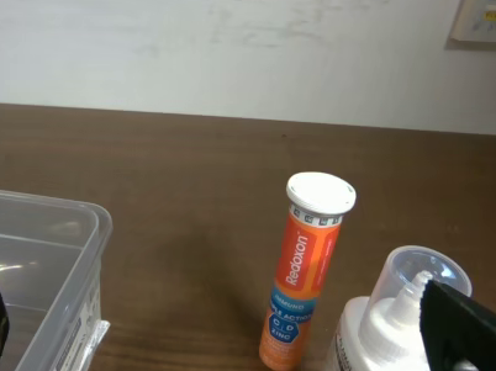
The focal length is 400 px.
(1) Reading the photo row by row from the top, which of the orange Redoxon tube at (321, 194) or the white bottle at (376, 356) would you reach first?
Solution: the orange Redoxon tube
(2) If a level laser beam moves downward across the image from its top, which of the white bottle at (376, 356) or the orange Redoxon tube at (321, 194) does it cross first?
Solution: the orange Redoxon tube
